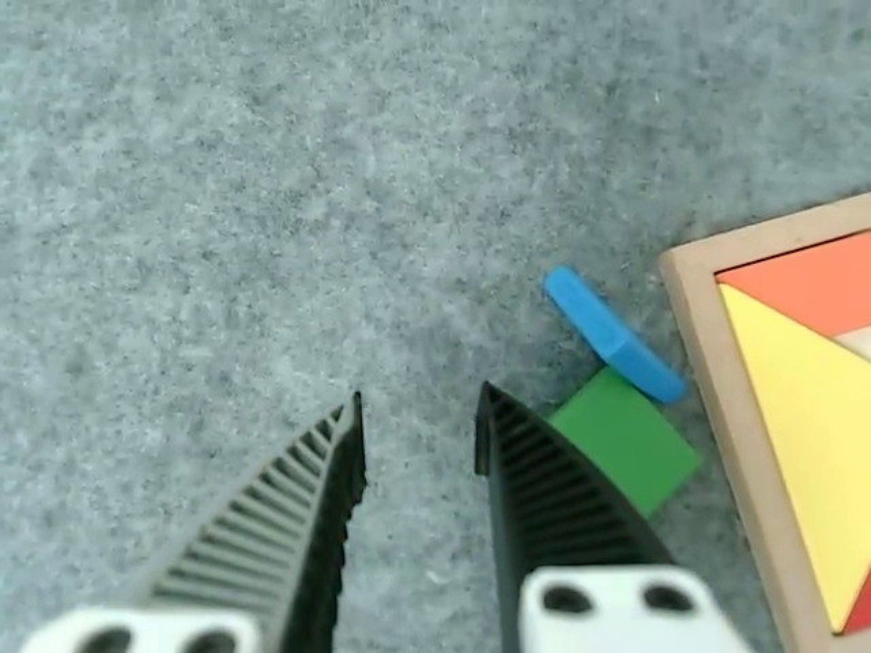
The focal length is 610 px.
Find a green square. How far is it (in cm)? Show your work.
Position in the image: (609, 421)
Opposite edges: (578, 391), (677, 489)
Span in pixels = √((677 - 578)² + (489 - 391)²) = 139 px
Real span ≈ 3.6 cm
Depth = focal length × real span / span in pixels = 610 × 3.6 / 139 = 15.8 cm
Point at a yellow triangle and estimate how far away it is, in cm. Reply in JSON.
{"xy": [811, 384], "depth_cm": 16.7}
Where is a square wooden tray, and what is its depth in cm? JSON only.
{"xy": [690, 265], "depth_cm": 17.0}
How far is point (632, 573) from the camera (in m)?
0.079
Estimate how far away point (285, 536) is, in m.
0.089
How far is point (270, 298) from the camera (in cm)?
17.5
